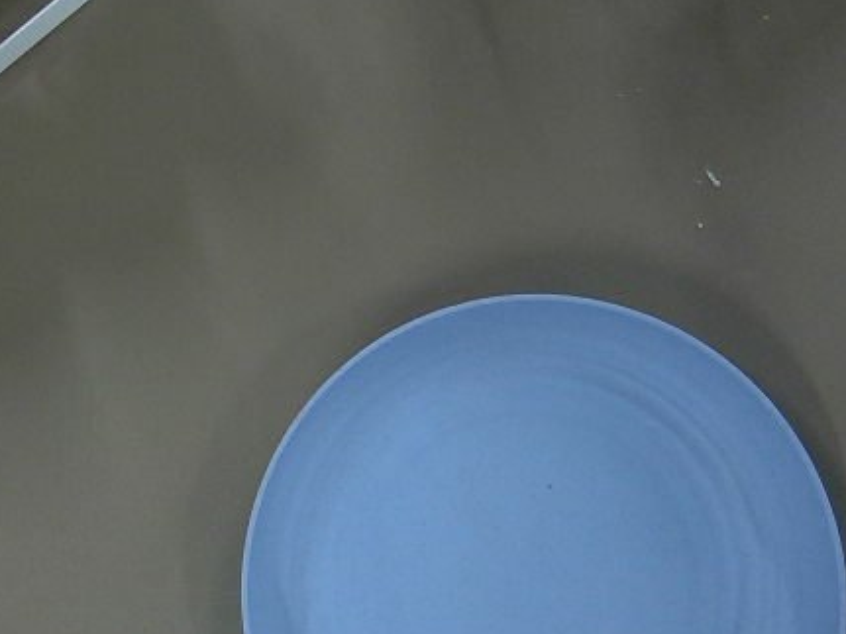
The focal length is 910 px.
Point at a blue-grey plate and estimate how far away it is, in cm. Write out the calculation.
Location: (544, 554)
Opposite edges: (244, 551), (843, 551)
Size in pixels = 843 - 244 = 599 px
True size ≈ 22.8 cm
Depth = focal length × true size / size in pixels = 910 × 22.8 / 599 = 34.6 cm
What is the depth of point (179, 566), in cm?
37.9
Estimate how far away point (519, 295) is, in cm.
35.7
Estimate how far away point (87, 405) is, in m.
0.39
